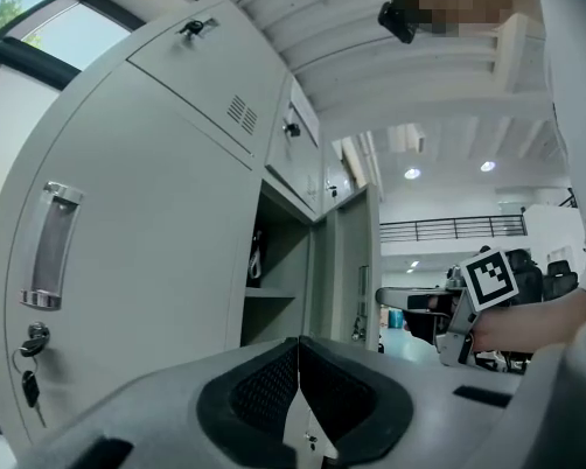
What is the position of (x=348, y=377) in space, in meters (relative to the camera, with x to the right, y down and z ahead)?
(0.024, 0.061, 0.060)

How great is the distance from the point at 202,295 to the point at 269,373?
17.5 centimetres

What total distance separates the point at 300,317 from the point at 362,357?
17.16 inches

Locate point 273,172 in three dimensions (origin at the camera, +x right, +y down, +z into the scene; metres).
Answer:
(-0.040, -0.133, 0.366)

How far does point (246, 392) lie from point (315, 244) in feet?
1.541

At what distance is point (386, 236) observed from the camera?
19.589ft

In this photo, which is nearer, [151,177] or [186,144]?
[151,177]

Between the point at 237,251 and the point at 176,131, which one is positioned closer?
the point at 176,131

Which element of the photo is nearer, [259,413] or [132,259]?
[259,413]

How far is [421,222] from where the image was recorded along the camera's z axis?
540.4 cm

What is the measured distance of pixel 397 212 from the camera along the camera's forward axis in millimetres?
5857

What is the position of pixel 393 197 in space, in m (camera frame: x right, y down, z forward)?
(3.711, -1.407, 6.014)

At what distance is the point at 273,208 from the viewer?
1.538 ft

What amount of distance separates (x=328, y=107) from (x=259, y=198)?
5.810 feet

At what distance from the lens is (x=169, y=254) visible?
17.8 centimetres

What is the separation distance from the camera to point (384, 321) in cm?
372.3

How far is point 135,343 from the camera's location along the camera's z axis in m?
0.125

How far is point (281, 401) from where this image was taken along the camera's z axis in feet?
0.233

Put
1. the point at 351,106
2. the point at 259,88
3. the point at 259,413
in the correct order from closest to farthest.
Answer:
the point at 259,413 → the point at 259,88 → the point at 351,106

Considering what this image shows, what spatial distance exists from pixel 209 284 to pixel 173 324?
70mm

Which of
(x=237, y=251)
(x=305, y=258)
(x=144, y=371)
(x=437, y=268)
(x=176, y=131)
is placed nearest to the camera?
(x=144, y=371)

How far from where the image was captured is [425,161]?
14.442 feet

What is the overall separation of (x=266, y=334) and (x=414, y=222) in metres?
6.657
